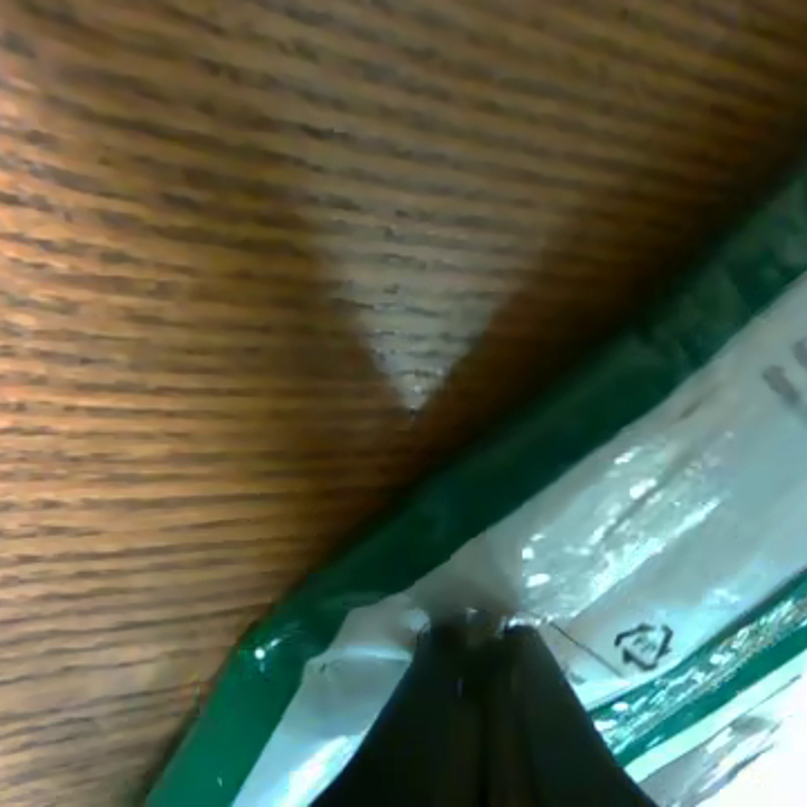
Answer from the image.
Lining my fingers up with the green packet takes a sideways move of 3.3 cm right.
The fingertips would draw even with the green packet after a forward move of 0.9 cm.
